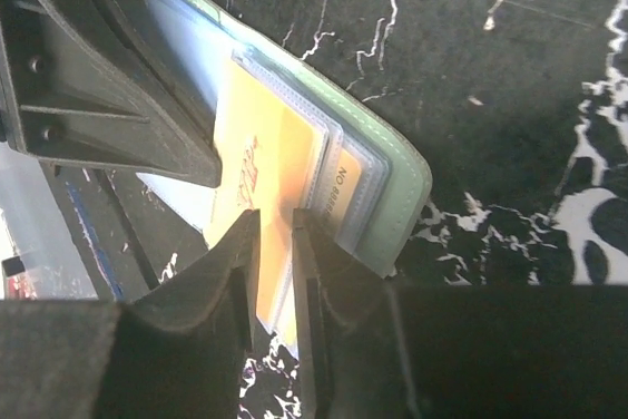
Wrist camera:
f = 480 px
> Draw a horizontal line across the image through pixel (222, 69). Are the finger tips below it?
Yes.
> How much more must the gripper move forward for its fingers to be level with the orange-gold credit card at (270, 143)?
The orange-gold credit card at (270, 143) lies ahead of the gripper tips, along the gripper axis, by 0.025 meters.
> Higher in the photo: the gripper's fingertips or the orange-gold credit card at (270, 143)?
The orange-gold credit card at (270, 143) is higher in the photo.
